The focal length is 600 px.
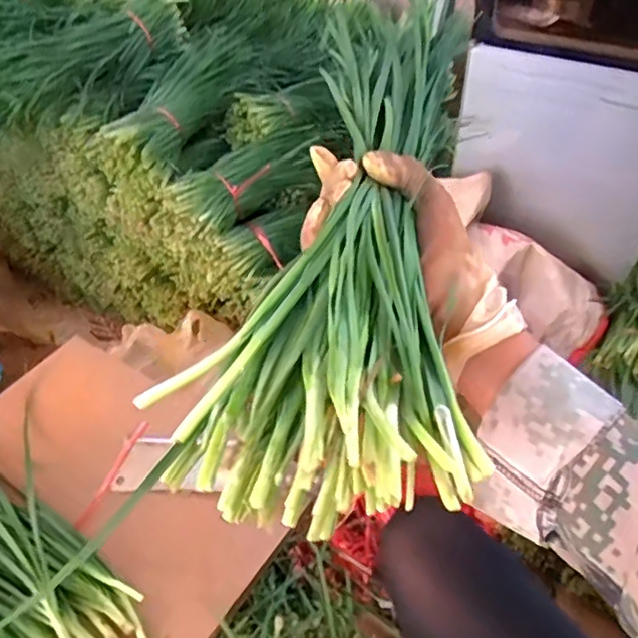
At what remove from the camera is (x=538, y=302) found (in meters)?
1.017

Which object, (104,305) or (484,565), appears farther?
(104,305)

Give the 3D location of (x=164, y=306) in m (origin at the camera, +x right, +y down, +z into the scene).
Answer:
(-0.294, -0.023, 1.143)

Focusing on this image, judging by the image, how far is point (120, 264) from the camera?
1.097 meters

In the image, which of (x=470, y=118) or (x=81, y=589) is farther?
(x=470, y=118)

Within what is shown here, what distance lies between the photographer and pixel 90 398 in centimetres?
75.9

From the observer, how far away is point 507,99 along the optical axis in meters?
0.964

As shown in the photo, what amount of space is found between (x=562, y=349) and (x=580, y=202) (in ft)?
0.855

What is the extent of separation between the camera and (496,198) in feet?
3.613

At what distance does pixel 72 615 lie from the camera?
56.3cm

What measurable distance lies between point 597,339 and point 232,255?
0.639 m

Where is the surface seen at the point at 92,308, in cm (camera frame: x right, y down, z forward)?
(-50.2, -2.3, 133.9)

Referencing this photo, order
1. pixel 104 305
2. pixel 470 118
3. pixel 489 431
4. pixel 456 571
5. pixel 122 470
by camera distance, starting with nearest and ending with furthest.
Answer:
pixel 489 431
pixel 456 571
pixel 122 470
pixel 470 118
pixel 104 305

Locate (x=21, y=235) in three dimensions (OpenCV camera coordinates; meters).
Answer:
(-0.633, -0.178, 1.291)

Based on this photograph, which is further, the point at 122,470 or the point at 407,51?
the point at 122,470

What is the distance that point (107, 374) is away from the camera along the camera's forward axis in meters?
0.781

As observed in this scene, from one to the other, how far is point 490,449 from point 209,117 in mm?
897

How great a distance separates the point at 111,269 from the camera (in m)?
1.120

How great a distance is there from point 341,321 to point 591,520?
0.191 meters

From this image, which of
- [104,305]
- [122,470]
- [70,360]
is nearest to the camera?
[122,470]

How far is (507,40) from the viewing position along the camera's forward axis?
91.5cm

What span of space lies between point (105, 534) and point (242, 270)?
0.483 m

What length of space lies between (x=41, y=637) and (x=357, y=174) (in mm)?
491
